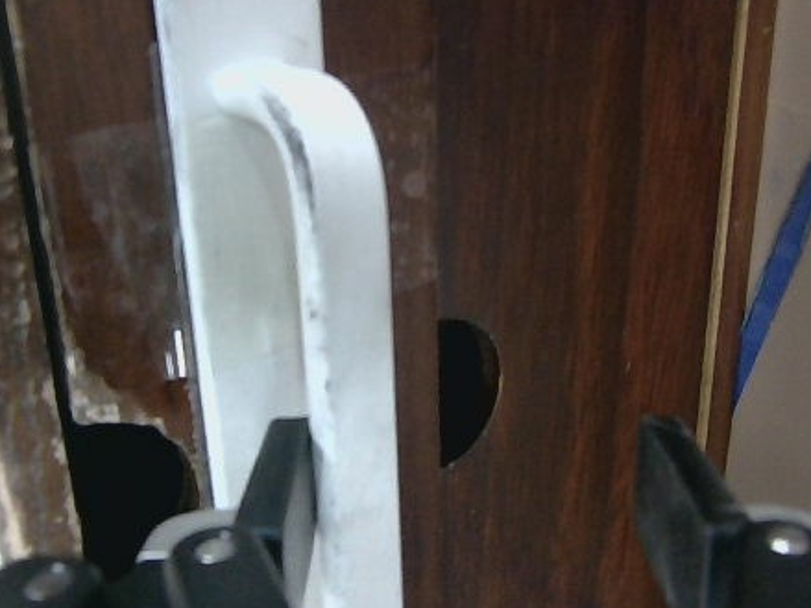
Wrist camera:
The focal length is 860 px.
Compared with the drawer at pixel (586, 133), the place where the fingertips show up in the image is lower.
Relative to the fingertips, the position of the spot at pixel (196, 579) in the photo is lower.
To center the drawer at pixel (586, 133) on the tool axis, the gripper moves 2.8 centimeters to the right and 5.3 centimeters up.
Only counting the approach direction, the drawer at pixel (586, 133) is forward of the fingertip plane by 5.9 centimeters.
